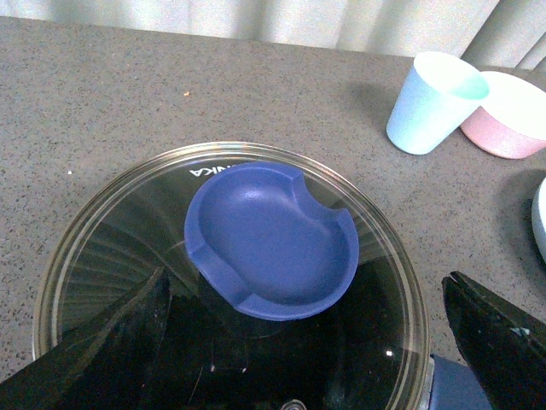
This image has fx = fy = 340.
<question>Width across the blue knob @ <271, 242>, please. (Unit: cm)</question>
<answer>I'd say 6.1cm.</answer>
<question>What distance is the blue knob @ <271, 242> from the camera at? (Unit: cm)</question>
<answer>It's about 12.1cm away.</answer>
